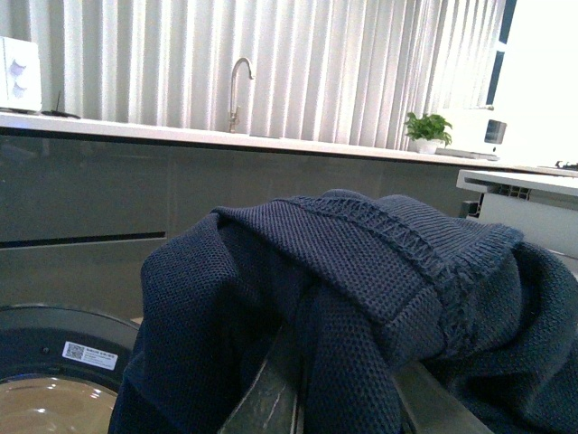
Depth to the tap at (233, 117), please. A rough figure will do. 76 in
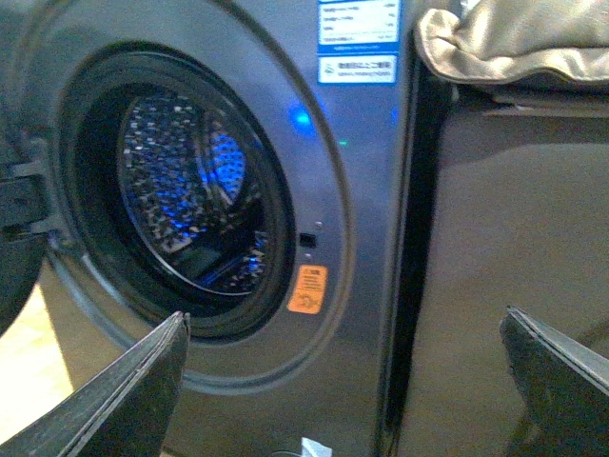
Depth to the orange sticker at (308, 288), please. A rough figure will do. 16 in
